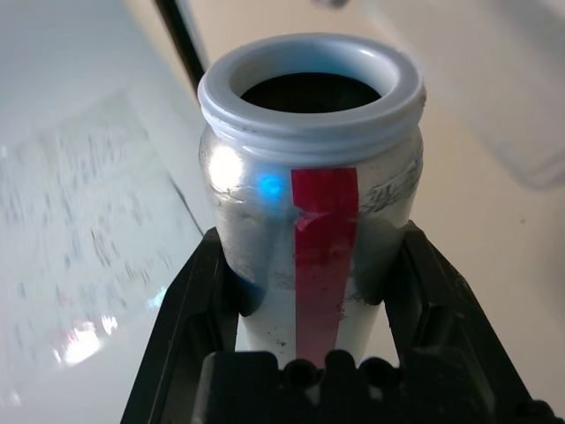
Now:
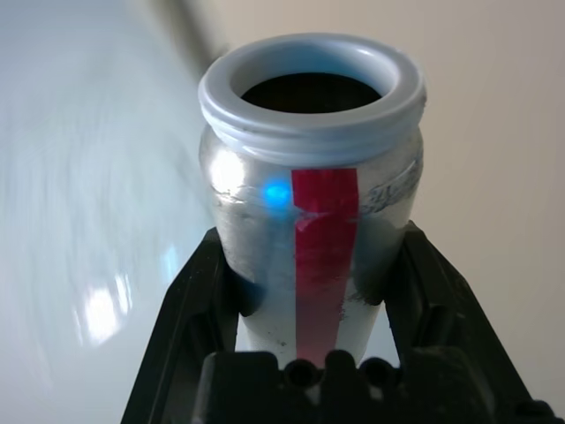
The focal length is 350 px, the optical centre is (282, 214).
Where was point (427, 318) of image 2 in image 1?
on the gripper
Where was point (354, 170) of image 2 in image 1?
on the gripper
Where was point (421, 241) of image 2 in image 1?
on the gripper
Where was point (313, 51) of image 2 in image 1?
moved
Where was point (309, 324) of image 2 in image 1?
on the gripper
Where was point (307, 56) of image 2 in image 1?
moved
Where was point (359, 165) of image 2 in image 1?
on the gripper
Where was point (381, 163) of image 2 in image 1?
on the gripper
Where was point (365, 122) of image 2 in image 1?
on the gripper
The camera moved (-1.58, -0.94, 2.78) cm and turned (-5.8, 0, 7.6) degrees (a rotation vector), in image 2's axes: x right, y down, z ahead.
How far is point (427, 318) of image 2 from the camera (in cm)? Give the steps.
In image 1: it moves with the camera, so can't triangulate
Depth ≈ 7.6 cm
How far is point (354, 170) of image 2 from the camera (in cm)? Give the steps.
In image 1: it moves with the camera, so can't triangulate
Depth ≈ 6.4 cm
